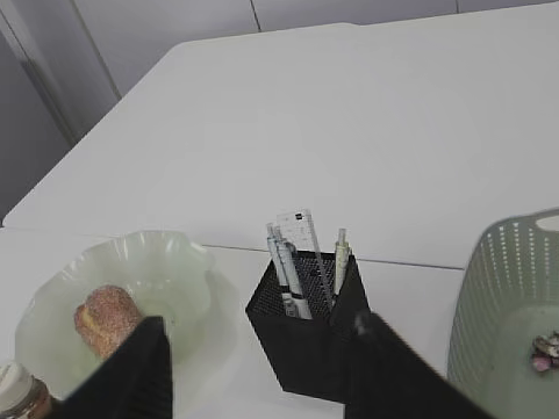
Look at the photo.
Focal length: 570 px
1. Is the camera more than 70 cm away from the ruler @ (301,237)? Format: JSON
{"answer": false}
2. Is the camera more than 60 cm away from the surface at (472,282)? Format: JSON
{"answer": false}
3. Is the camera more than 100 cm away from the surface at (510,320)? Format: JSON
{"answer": false}
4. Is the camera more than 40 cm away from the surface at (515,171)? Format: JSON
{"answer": true}
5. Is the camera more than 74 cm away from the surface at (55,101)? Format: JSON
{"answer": true}
